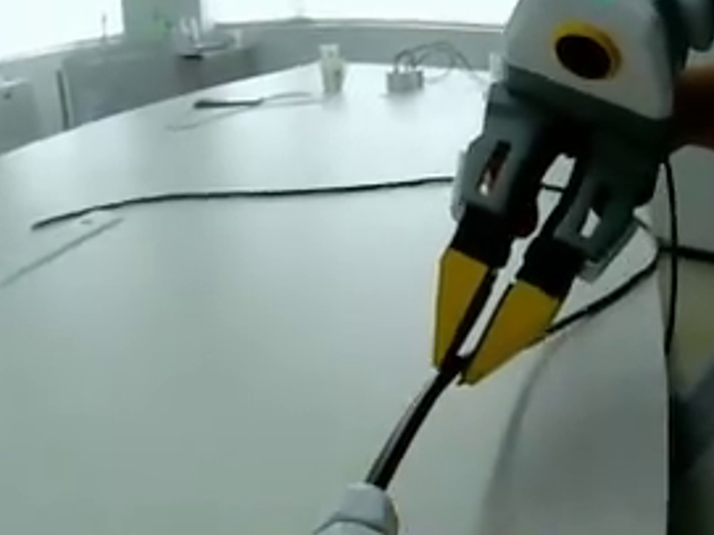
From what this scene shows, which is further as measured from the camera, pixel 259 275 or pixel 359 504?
pixel 259 275

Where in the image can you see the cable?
[412,422]

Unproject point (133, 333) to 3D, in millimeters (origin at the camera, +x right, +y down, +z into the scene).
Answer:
(-173, 50, 404)

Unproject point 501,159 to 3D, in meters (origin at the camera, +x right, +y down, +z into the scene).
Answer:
(0.064, -0.048, 0.239)

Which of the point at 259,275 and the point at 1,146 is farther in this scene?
the point at 1,146

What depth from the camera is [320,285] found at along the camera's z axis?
0.471 m

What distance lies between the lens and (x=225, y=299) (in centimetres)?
45.1

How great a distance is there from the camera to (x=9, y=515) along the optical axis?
0.238m

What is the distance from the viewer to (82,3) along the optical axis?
3130mm

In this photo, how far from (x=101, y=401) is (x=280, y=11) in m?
2.755

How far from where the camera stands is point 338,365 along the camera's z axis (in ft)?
1.218

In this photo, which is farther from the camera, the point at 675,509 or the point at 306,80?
the point at 306,80

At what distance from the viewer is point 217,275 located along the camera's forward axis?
1.618 ft

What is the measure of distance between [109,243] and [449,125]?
714 millimetres

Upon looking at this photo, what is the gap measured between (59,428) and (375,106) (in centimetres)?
108.1

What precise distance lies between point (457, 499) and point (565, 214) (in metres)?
0.150

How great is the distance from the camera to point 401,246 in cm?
54.4

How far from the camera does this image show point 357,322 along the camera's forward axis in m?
0.417
